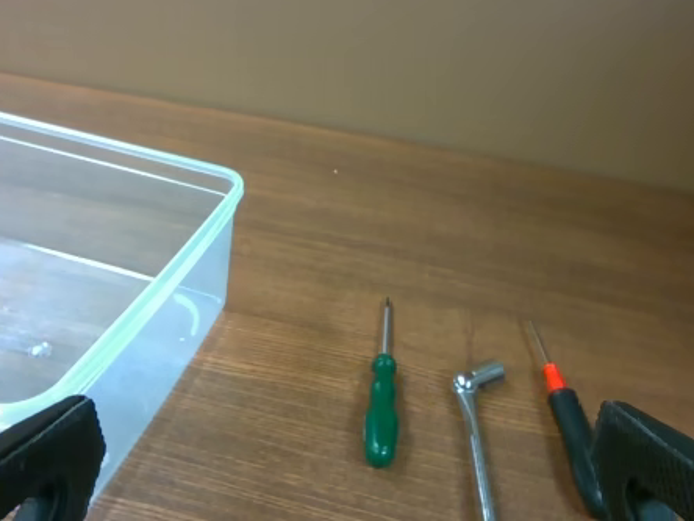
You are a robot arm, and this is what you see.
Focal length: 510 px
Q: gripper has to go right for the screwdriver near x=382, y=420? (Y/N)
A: Y
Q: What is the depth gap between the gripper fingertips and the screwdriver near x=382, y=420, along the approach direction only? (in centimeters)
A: Approximately 13.9 cm
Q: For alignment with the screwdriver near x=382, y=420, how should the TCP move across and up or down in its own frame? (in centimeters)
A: Right by 1.7 cm; down by 13.5 cm
